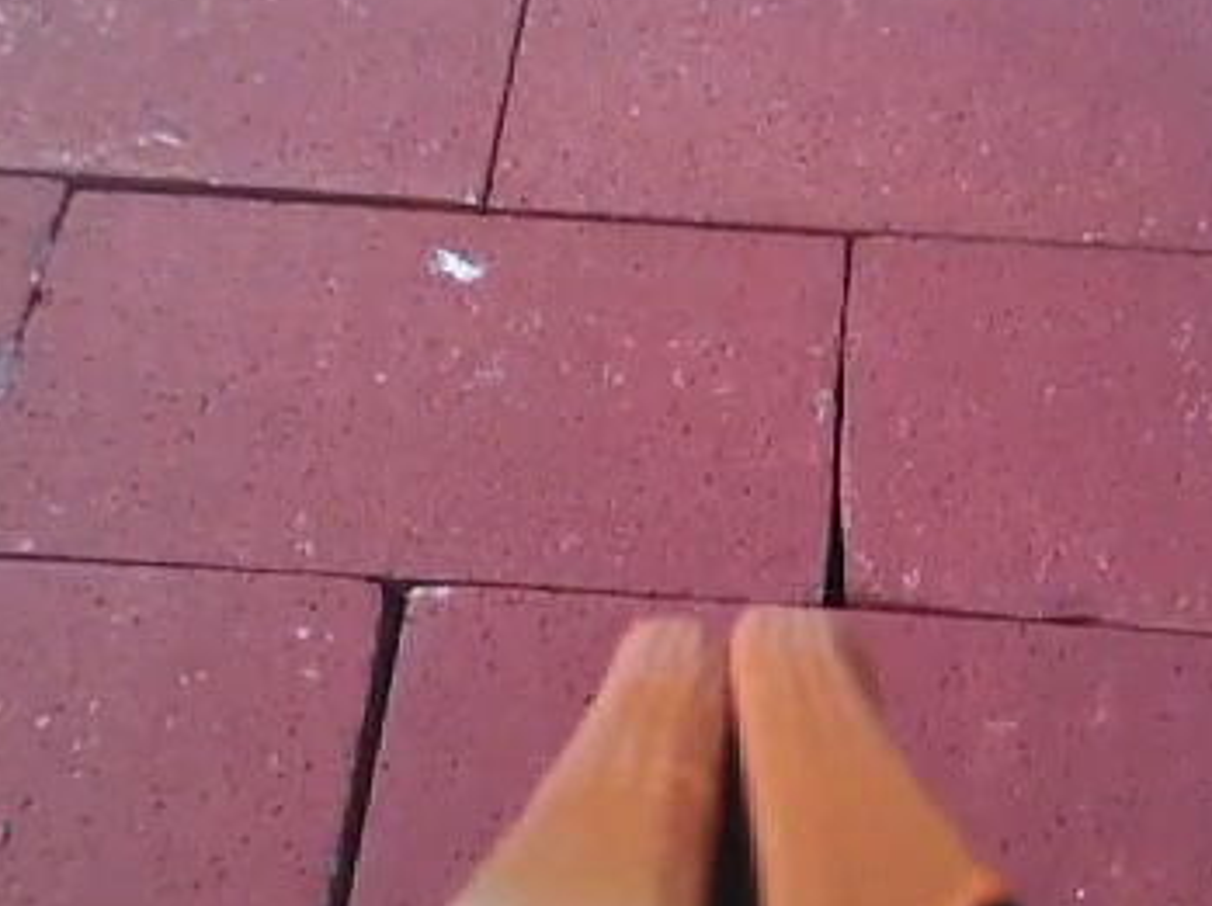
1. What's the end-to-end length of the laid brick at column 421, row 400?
about 23.7 cm
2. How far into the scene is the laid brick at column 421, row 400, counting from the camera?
about 49.1 cm
